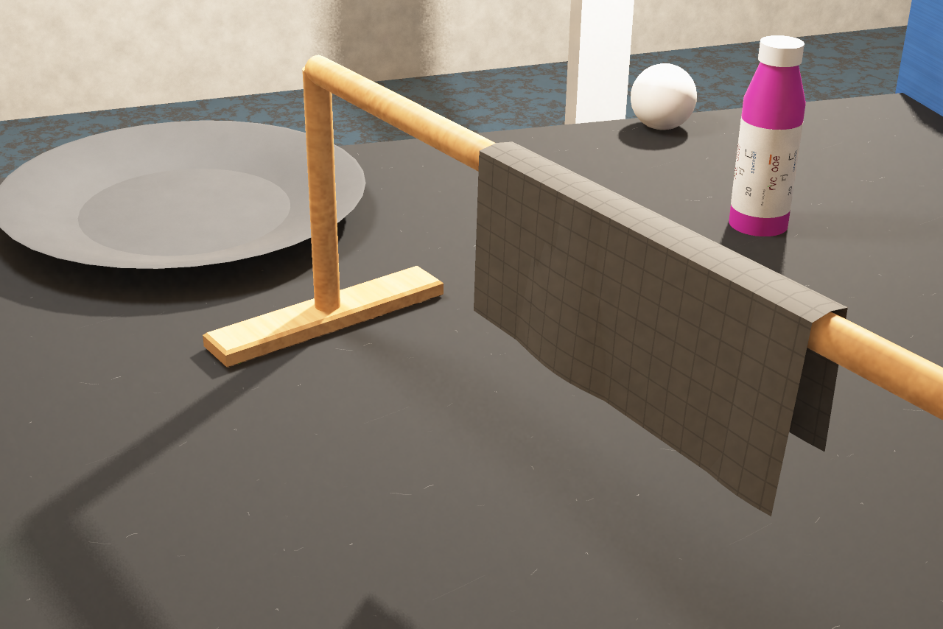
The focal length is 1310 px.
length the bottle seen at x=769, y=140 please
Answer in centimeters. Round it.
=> Around 14 centimeters, longest side.
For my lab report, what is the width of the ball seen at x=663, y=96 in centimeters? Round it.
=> Roughly 6 centimeters.
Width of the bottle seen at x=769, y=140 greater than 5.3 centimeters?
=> no
